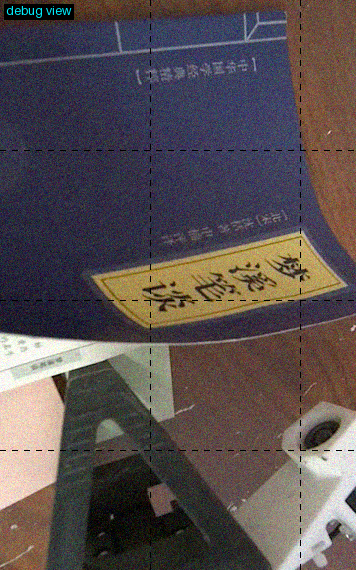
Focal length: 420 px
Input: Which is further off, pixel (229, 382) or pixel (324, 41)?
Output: Pixel (229, 382), by depth.
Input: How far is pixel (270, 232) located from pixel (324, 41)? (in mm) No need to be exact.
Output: I get 91 millimetres.
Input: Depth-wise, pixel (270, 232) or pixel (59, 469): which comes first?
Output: Pixel (59, 469) sits closer.
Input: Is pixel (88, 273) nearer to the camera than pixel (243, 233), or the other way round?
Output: Pixel (88, 273), it seems.
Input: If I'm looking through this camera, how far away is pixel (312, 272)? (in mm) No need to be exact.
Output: Roughly 148 millimetres.
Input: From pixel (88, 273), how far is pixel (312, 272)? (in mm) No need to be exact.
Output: Around 73 millimetres.
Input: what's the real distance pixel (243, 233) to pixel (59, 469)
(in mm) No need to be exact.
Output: Close to 101 millimetres.
